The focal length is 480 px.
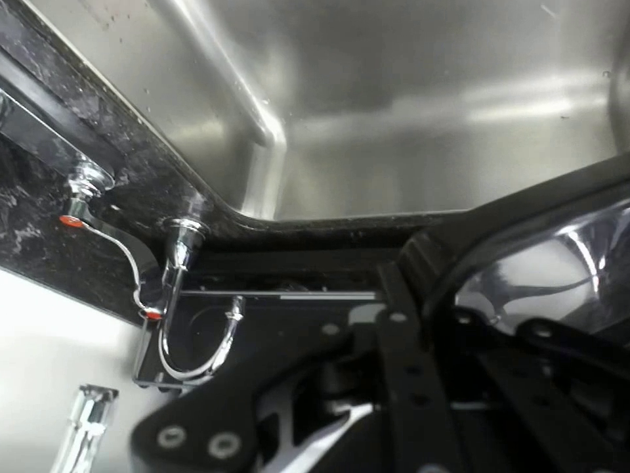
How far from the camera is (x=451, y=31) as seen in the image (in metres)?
0.414

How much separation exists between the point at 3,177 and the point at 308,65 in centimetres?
28.0

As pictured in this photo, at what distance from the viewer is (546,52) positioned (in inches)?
16.53

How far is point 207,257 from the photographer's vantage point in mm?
533

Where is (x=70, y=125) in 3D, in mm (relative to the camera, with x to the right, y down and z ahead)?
(-186, -85, 368)

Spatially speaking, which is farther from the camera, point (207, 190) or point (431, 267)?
point (207, 190)

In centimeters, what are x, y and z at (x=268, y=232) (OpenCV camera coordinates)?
(-5.0, -0.4, 52.4)

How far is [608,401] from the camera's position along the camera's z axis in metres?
0.106

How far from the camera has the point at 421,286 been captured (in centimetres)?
14.3

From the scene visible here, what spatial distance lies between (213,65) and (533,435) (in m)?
0.456

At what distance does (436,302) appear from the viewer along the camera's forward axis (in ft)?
0.442

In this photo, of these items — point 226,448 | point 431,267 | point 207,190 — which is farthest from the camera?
point 207,190

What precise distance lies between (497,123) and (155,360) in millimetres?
431

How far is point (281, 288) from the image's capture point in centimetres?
49.5

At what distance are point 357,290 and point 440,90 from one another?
0.214 metres

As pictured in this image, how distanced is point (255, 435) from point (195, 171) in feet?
1.285

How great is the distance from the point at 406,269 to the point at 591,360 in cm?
6.1

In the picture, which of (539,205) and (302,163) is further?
(302,163)

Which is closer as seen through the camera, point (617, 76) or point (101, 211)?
point (617, 76)

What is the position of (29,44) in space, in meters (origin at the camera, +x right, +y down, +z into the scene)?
(-0.191, -0.129, 0.325)

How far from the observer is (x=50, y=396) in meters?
0.461

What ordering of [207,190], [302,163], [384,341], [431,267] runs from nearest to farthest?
[384,341], [431,267], [207,190], [302,163]

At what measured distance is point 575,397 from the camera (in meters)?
0.111
